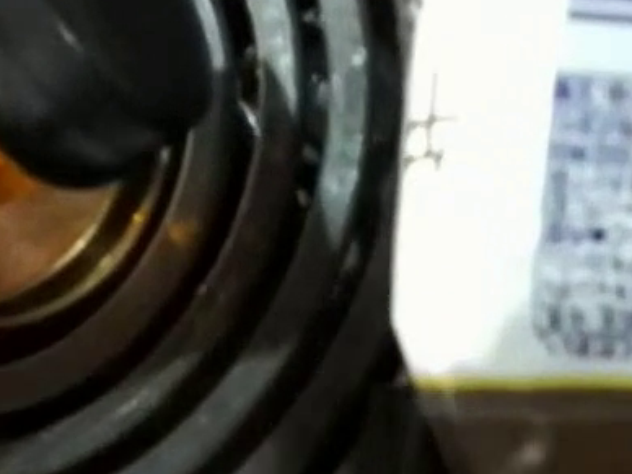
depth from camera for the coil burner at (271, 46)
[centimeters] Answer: about 19.5 cm
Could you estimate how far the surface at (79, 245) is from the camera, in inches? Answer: about 8.0 in
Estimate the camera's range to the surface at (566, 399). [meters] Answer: about 0.112 m
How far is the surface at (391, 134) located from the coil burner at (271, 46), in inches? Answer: about 1.0 in
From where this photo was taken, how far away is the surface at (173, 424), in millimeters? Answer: about 188 mm
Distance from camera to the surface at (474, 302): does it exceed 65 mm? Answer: yep
